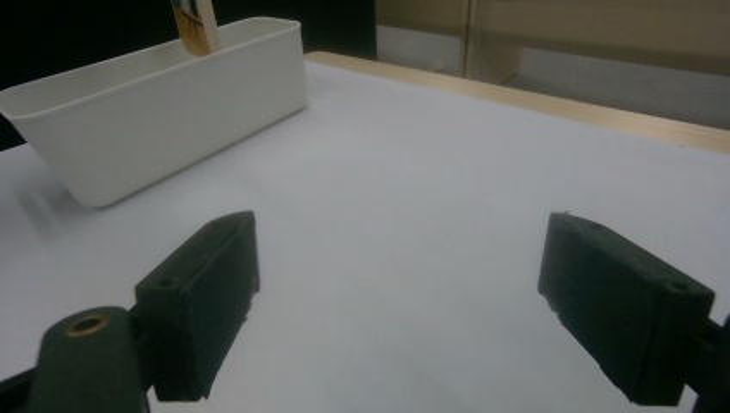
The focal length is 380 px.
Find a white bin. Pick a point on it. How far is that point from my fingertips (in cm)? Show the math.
Where the fingertips would meet: pixel (394, 228), depth ≈ 11.2 cm
White bin: pixel (119, 119), depth ≈ 31.0 cm
Ahead = object depth - fingertip depth = 31.0 - 11.2 = 19.8 cm
Right of the fingertips ≈ -21.3 cm
Down from the fingertips ≈ -7.9 cm
Total distance = √(ahead² + right² + down²) = √(19.8² + (-21.3)² + (-7.9)²) = 30.1 cm
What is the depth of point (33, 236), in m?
0.310
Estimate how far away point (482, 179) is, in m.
0.320
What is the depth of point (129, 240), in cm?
29.7
